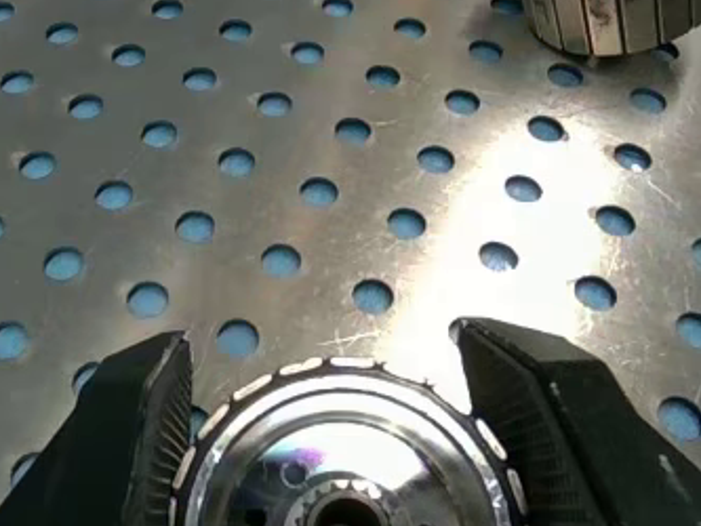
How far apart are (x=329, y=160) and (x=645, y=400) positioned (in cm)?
6.9

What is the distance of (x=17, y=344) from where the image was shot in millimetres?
133

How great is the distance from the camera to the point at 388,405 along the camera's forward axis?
9.3 centimetres

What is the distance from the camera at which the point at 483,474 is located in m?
0.090

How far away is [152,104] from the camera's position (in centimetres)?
16.6

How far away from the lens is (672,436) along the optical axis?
0.133 metres

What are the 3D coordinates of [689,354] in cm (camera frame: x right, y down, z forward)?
(5.4, 1.5, 14.2)

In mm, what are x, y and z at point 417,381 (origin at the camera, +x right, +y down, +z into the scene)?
(7, 13, 95)

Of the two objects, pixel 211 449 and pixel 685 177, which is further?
pixel 685 177

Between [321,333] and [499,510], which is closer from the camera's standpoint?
[499,510]

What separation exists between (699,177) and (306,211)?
0.247 ft

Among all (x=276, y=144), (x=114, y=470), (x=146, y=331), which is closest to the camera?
(x=114, y=470)

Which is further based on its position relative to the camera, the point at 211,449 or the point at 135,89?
the point at 135,89

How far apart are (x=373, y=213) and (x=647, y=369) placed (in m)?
0.052

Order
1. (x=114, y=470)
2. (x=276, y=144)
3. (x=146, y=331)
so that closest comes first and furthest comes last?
(x=114, y=470) < (x=146, y=331) < (x=276, y=144)

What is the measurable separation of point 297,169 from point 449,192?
29mm

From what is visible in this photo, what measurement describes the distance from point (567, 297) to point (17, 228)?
3.84 inches

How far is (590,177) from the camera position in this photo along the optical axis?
164 millimetres

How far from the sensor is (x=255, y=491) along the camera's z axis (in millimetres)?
91

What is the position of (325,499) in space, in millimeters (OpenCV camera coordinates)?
(-3, 25, 90)

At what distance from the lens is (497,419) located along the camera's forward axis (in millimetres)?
103

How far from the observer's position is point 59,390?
0.129 meters

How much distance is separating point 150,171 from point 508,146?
7.0 centimetres
